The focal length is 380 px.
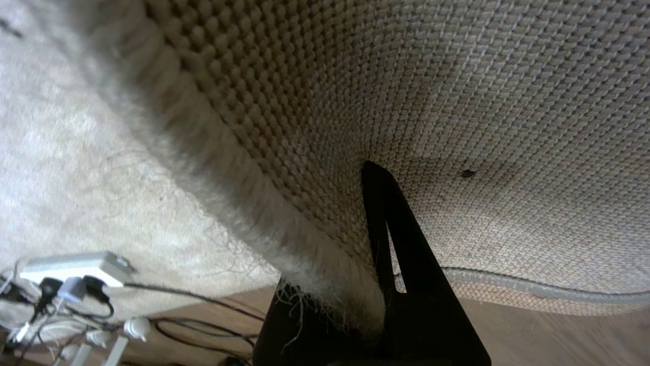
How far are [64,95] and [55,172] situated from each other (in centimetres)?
13.6

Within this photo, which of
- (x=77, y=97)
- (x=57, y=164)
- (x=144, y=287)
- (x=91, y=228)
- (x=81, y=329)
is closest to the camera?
(x=77, y=97)

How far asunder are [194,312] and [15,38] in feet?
1.913

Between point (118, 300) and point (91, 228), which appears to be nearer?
point (91, 228)

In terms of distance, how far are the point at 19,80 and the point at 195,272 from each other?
0.347m

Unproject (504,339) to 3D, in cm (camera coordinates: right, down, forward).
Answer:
(30.0, 26.5, 61.7)

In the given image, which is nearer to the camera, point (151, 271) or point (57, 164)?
point (57, 164)

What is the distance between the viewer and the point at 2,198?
0.473 m

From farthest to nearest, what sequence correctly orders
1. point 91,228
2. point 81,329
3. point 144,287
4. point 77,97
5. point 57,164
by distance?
point 81,329 > point 144,287 > point 91,228 > point 57,164 > point 77,97

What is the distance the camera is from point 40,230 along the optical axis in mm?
532

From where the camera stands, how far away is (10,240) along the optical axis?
1.885 feet

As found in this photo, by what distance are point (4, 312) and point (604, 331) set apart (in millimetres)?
1320

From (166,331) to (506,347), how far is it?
743 mm

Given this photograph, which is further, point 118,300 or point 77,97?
point 118,300

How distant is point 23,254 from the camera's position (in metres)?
0.614

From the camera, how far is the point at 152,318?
31.87 inches

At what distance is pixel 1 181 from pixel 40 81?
0.728 ft

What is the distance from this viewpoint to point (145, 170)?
1.276 feet

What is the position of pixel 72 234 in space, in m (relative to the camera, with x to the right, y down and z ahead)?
(-0.369, 0.074, 0.523)

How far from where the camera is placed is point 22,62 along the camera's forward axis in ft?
0.971

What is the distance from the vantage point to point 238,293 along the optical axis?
603 millimetres

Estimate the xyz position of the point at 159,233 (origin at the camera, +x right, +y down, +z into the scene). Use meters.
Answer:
(-0.222, 0.068, 0.484)

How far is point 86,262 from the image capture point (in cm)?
55.1
